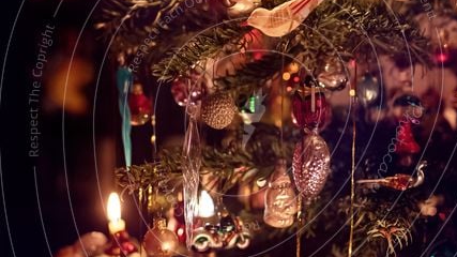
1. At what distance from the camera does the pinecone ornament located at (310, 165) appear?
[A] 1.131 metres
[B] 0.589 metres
[A]
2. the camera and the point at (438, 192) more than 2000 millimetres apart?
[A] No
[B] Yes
[A]
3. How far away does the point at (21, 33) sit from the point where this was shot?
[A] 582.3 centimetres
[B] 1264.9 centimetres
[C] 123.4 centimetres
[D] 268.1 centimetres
[C]
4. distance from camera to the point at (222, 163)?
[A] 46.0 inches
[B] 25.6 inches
[A]
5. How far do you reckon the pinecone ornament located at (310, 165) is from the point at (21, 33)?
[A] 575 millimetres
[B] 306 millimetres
[B]
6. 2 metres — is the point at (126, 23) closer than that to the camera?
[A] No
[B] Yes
[B]
